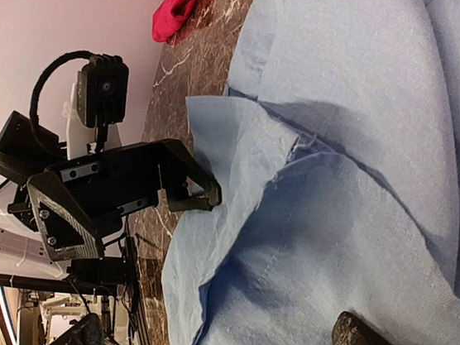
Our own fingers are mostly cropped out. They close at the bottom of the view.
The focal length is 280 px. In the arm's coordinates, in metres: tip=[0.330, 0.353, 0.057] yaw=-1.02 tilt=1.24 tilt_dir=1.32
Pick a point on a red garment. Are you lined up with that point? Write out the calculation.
Red garment: pixel (174, 11)
Going straight down, the gripper lands at: (303, 319)
Error right in the picture ≈ -0.188 m
Error up in the picture ≈ 0.399 m
Picture right, in the arm's axes = (cos(yaw), sin(yaw)) = (cos(-1.02), sin(-1.02)) = (0.523, -0.852)
Picture up, in the arm's axes = (-sin(yaw), cos(yaw)) = (0.852, 0.523)
Move = error right × picture right + error up × picture up = -0.188 × (0.523, -0.852) + 0.399 × (0.852, 0.523) = (0.242, 0.369) m
New position = tip + move = (0.330, 0.353) + (0.242, 0.369) = (0.572, 0.722) m
Distance to move = √(0.242² + 0.369²) = 0.441 m
Lined up (within 0.02 m)? 0.441 ≥ 0.02, so no
